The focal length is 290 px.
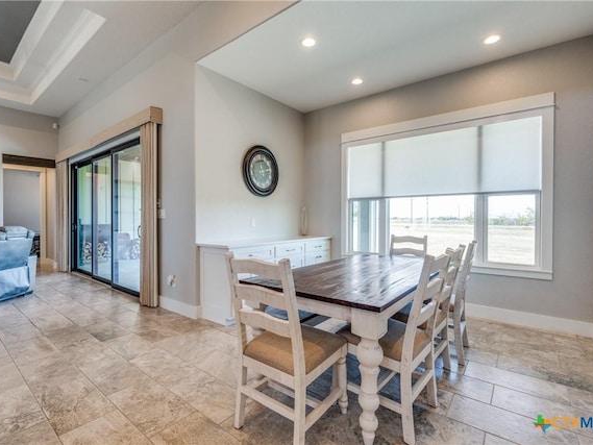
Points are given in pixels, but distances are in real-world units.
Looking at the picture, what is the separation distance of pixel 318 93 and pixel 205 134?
1720 mm

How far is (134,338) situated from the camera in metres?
2.74

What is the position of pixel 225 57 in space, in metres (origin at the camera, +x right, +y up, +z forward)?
(-0.77, 1.77, 3.13)

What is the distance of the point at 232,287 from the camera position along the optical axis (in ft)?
4.95

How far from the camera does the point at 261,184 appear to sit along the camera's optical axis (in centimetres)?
405

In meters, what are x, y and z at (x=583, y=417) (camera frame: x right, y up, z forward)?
(1.64, -1.12, 1.72)

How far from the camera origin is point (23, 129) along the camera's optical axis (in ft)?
19.6

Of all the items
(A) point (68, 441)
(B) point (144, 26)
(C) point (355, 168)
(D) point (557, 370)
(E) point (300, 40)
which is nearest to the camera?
(A) point (68, 441)

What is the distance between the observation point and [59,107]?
5819 millimetres

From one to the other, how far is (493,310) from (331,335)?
2.60m

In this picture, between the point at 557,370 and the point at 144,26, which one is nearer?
the point at 557,370

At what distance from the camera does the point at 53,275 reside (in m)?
5.51

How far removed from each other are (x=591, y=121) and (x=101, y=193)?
21.5 ft

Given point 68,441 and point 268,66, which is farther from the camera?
point 268,66

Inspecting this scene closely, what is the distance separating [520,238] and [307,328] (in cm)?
283

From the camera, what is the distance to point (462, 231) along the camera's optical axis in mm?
3577

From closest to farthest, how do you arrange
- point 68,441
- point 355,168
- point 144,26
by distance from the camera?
point 68,441, point 144,26, point 355,168

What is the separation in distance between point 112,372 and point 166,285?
1600mm

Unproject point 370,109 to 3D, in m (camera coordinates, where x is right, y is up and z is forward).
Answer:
(1.04, 1.59, 4.15)

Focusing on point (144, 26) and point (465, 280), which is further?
point (144, 26)

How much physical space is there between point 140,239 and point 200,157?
5.02ft

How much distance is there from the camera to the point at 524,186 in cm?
316

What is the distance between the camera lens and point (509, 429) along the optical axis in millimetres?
1601
